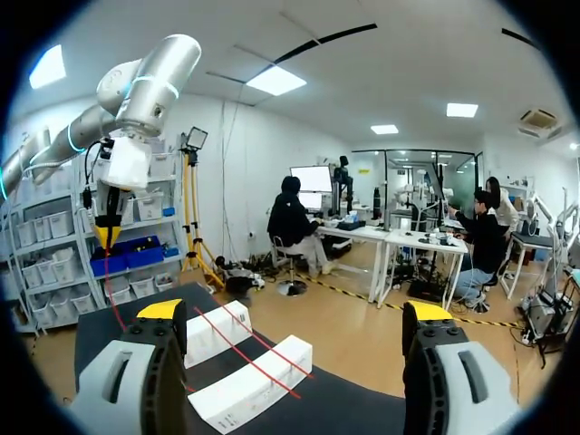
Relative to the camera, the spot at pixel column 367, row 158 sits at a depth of 550 centimetres.
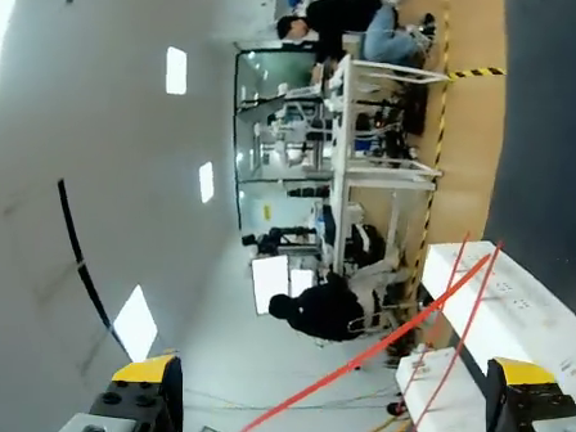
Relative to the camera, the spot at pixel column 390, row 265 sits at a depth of 227 centimetres.
